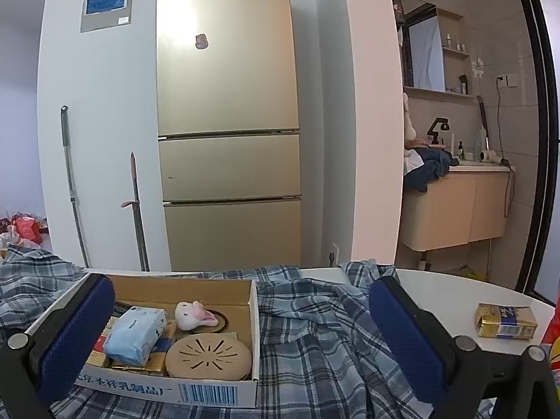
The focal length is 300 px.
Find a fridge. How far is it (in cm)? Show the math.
Pixel: (228, 96)
Endpoints: (157, 110), (297, 103)
Size in the image = √((297 − 157)² + (110 − 103)²) = 140 px
Physical size ≈ 52.1 cm
Depth = focal length × physical size / size in the image = 300 × 52.1 / 140 = 111.6 cm
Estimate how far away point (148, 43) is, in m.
1.501
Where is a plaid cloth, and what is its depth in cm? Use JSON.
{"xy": [338, 415], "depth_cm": 19.6}
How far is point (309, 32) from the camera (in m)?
1.525
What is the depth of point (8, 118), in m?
2.543
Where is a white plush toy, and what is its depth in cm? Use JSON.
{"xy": [189, 315], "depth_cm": 33.3}
